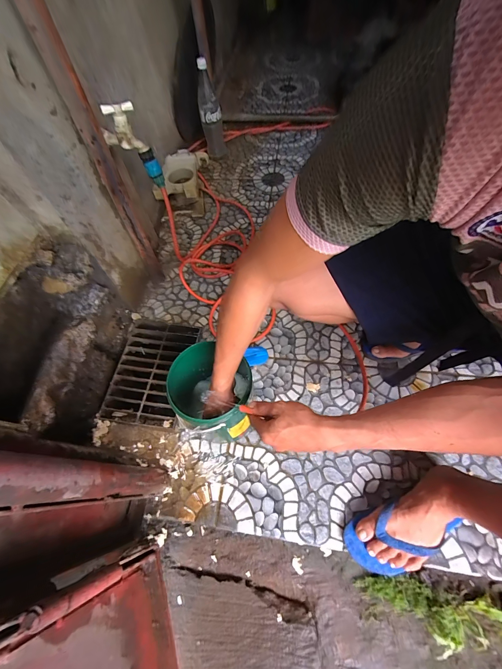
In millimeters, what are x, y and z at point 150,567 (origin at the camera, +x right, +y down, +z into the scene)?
(-187, 434, 516)

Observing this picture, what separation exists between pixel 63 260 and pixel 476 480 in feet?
2.988

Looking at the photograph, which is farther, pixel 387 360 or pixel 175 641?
pixel 387 360

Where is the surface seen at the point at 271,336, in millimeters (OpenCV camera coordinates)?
(60, 6, 792)

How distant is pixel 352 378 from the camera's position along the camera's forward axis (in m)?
0.711

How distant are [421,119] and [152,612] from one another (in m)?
0.748

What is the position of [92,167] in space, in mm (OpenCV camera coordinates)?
(-370, -389, 645)

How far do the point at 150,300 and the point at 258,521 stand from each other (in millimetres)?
684

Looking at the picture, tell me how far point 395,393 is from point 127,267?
32.09 inches

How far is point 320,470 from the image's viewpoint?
60.8cm

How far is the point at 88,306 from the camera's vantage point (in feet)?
2.211

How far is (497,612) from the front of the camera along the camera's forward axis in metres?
0.483

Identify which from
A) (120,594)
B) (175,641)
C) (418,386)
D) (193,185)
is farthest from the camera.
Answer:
(193,185)

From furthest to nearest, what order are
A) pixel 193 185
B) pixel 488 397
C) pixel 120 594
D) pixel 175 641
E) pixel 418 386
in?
pixel 193 185 > pixel 418 386 > pixel 175 641 > pixel 120 594 > pixel 488 397

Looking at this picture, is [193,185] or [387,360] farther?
[193,185]

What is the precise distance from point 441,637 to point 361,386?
444mm

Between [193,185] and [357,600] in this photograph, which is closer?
[357,600]

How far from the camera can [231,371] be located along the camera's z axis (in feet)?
1.711

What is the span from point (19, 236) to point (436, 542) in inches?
38.54

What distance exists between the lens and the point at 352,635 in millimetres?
501

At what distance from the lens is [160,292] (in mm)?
909

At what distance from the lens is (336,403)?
26.91 inches

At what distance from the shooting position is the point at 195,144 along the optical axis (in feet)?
4.222
